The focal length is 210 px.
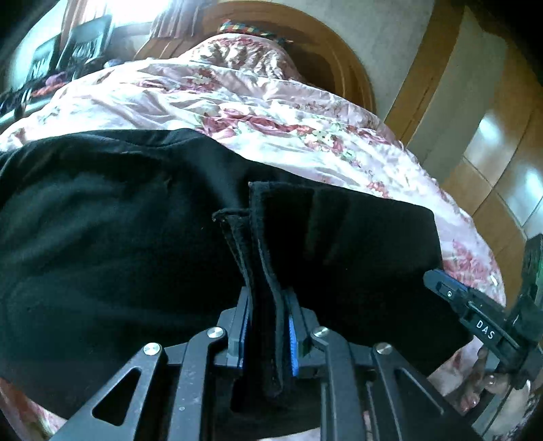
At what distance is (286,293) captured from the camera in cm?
10.2

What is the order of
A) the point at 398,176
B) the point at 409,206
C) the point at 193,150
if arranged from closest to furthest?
the point at 193,150
the point at 409,206
the point at 398,176

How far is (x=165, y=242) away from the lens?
11.1 centimetres

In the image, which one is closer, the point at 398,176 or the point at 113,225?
the point at 113,225

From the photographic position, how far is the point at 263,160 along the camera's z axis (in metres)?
0.255

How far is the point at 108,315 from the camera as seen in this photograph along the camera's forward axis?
0.078m

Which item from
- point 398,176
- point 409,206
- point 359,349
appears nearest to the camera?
point 359,349

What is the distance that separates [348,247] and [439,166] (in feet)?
5.705

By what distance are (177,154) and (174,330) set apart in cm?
12.5

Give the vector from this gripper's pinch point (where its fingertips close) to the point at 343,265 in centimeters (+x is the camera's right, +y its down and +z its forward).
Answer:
(5.5, -1.5, 1.1)

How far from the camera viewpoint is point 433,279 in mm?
152

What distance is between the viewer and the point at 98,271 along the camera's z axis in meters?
0.087

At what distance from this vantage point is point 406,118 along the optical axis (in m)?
1.472

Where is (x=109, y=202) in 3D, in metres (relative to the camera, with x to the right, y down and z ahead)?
(-0.102, -0.023, 0.106)

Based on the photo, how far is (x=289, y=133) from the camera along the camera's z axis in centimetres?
35.5

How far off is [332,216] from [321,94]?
639mm

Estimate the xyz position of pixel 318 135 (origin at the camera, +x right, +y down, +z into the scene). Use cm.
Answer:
(10.4, -20.2, 37.3)

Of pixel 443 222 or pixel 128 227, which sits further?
pixel 443 222

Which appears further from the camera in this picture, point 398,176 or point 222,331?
point 398,176

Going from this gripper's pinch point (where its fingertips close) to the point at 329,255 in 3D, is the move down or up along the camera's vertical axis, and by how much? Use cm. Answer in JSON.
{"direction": "up", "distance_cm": 2.2}

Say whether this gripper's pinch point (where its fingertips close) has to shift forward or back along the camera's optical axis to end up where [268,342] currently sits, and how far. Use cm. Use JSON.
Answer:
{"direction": "back", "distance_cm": 3.9}

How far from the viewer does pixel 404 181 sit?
14.92 inches

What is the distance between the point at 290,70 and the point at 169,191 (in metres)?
1.400

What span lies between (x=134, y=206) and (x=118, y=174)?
0.032 metres

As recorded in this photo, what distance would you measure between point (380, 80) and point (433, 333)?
2.259 m

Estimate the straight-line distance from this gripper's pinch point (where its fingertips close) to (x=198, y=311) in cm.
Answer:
4.6

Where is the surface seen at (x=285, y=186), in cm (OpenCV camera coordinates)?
(1.2, -3.0, 12.2)
